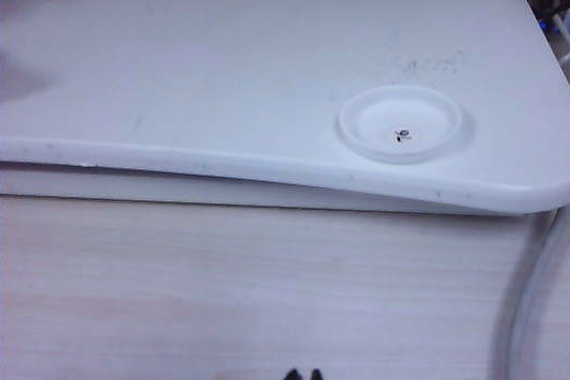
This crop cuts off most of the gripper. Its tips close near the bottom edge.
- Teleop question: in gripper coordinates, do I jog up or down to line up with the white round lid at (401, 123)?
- Down.
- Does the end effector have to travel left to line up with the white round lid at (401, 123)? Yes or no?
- No.
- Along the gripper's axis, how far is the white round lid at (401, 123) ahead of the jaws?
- Approximately 200 mm.
